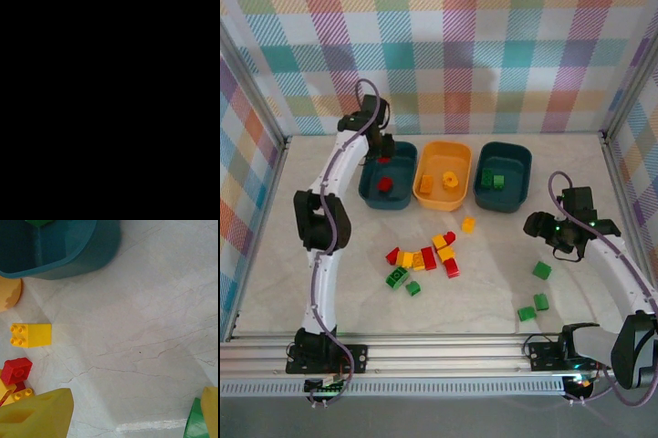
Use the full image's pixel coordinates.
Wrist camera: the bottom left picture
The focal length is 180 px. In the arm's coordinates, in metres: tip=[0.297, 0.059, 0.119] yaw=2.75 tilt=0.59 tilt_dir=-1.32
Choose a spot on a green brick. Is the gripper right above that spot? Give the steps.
Green brick: at (193, 425)
Spot straight below the gripper: (174, 361)
Error right in the image: about 0.023 m
Error up in the image: about -0.050 m
Image right, in the arm's axes = (cos(yaw), sin(yaw)) = (cos(2.75), sin(2.75)) = (-0.924, 0.382)
Image up, in the arm's axes = (-sin(yaw), cos(yaw)) = (-0.382, -0.924)
Move = error right * image right + error up * image up = 0.023 * (-0.924, 0.382) + (-0.050) * (-0.382, -0.924) = (-0.002, 0.055) m
Goal = tip + move = (0.297, 0.059) + (-0.002, 0.055) = (0.295, 0.114) m
Distance to move = sqrt((-0.002)^2 + 0.055^2) = 0.055 m
Lined up (within 0.02 m)? 0.055 >= 0.02, so no
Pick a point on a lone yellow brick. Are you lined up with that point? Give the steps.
Lone yellow brick: at (30, 335)
Spot straight below the gripper: (174, 361)
Error right in the image: about -0.179 m
Error up in the image: about 0.031 m
Image right, in the arm's axes = (cos(yaw), sin(yaw)) = (cos(2.75), sin(2.75)) = (-0.924, 0.382)
Image up, in the arm's axes = (-sin(yaw), cos(yaw)) = (-0.382, -0.924)
Move = error right * image right + error up * image up = -0.179 * (-0.924, 0.382) + 0.031 * (-0.382, -0.924) = (0.154, -0.097) m
Goal = tip + move = (0.297, 0.059) + (0.154, -0.097) = (0.451, -0.038) m
Distance to move = sqrt(0.154^2 + (-0.097)^2) = 0.182 m
Lined up (within 0.02 m)? 0.182 >= 0.02, so no
